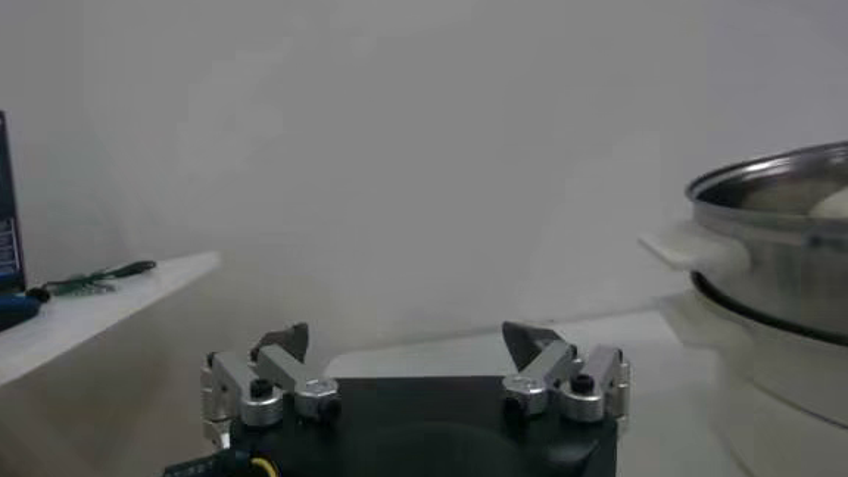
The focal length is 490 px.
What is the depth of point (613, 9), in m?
0.622
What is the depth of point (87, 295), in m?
0.558
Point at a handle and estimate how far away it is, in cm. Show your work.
Location: (686, 246)
Edges: (654, 232), (745, 271)
Span in the image = sqrt((745 - 654)^2 + (271 - 232)^2) = 99 px
Actual span ≈ 7.2 cm
Distance = focal length * actual span / span in the image = 490 * 7.2 / 99 = 35.6 cm
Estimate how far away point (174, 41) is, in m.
0.725
